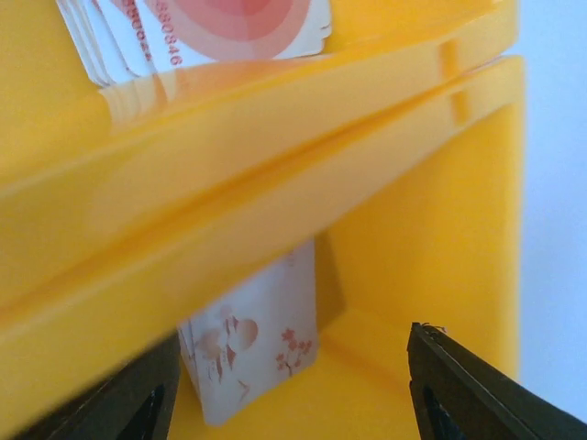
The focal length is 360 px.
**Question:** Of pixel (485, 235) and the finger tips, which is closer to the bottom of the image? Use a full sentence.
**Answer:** The finger tips are nearer the bottom of the image than pixel (485, 235).

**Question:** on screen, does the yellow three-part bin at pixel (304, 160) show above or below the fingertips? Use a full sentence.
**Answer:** In the 2D image, the yellow three-part bin at pixel (304, 160) is above the fingertips.

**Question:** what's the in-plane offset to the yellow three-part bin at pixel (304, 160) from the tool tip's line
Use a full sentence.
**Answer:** The sideways and vertical offset from the gripper's axis to the yellow three-part bin is 0.1 inches to the right and 2.3 inches up.

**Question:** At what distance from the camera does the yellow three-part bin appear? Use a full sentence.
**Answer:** Relative to the camera, the yellow three-part bin sits at a depth of 2.0 inches.

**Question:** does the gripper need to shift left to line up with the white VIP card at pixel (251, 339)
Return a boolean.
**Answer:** true

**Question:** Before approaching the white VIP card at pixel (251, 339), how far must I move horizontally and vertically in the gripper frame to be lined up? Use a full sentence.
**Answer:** To line the gripper up with the white VIP card at pixel (251, 339) in its own frame, it should move 0.6 inches to the left and 1.0 inches down.

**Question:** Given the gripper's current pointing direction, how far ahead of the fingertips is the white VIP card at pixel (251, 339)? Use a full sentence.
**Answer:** Along the gripper's pointing direction, the white VIP card at pixel (251, 339) lies ahead of the fingertips by 1.1 inches.

